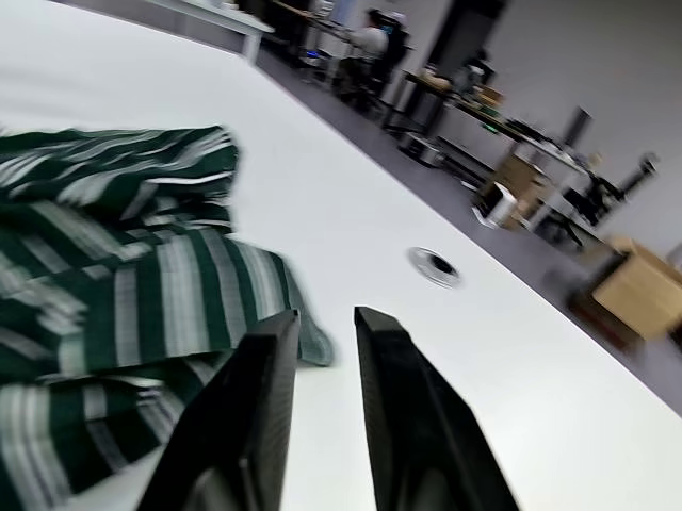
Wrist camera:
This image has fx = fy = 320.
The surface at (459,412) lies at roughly 6 cm from the camera.
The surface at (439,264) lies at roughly 36 cm from the camera.
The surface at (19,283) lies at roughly 15 cm from the camera.
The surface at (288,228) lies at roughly 30 cm from the camera.
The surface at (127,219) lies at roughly 20 cm from the camera.
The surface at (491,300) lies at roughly 34 cm from the camera.
